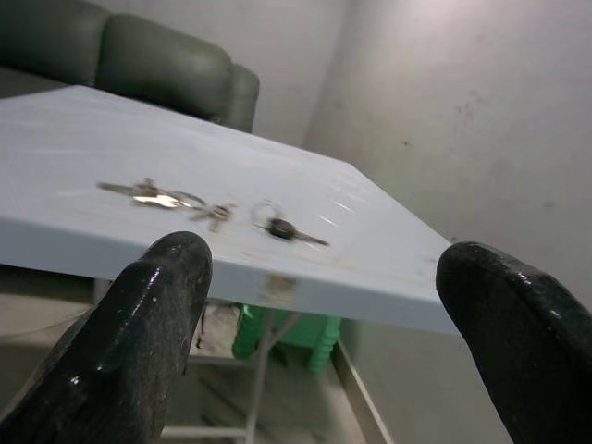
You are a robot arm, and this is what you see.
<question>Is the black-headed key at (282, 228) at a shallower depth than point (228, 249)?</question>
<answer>Nope</answer>
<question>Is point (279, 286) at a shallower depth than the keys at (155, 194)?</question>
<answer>Yep</answer>
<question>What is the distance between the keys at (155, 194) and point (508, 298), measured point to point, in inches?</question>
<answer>15.8 in</answer>
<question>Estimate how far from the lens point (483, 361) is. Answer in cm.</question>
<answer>8.4 cm</answer>
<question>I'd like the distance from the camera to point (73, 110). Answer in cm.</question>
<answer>67.4 cm</answer>
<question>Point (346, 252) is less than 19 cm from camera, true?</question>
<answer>Nope</answer>
